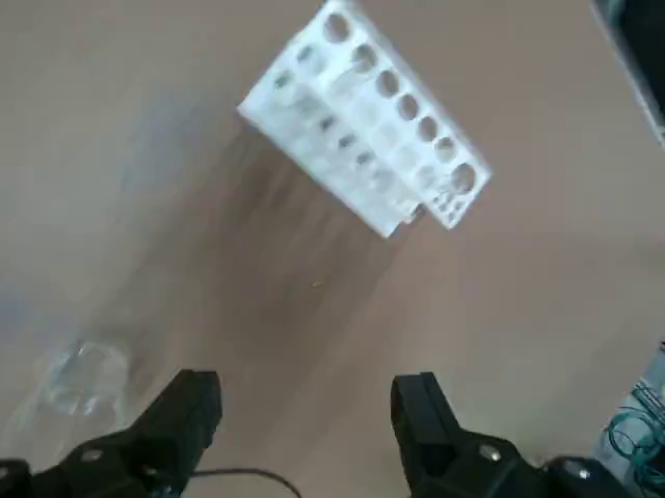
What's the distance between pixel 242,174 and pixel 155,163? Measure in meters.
0.081 m

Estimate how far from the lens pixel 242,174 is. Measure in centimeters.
40.4 cm

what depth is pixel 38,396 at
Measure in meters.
0.375 m

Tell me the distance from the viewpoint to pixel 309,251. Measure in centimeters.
44.9 cm

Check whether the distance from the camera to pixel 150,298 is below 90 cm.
yes

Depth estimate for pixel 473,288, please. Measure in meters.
0.553 m

